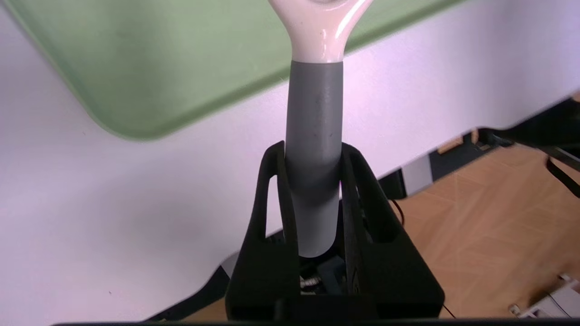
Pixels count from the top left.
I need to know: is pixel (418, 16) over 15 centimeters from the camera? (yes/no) yes
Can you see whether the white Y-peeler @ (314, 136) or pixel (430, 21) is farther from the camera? pixel (430, 21)
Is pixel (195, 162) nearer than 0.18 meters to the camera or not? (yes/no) no
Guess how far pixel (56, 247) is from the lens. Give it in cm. Somewhere near 23.7 centimeters.
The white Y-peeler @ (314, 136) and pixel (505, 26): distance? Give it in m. The distance is about 0.306 meters.
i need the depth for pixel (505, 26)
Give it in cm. 28.7 centimeters, roughly.
